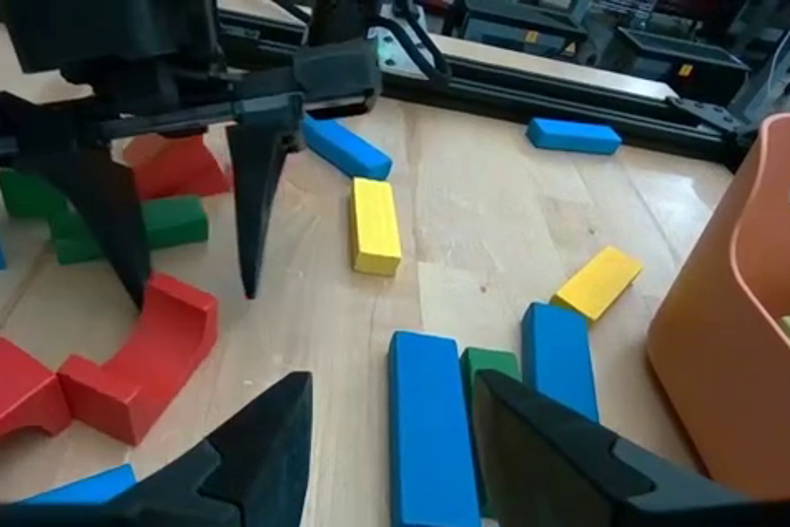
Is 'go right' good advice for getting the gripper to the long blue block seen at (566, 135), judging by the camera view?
Yes
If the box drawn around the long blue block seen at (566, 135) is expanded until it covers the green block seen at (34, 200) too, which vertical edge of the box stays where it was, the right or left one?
Right
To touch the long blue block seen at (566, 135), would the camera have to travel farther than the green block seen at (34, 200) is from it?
Yes
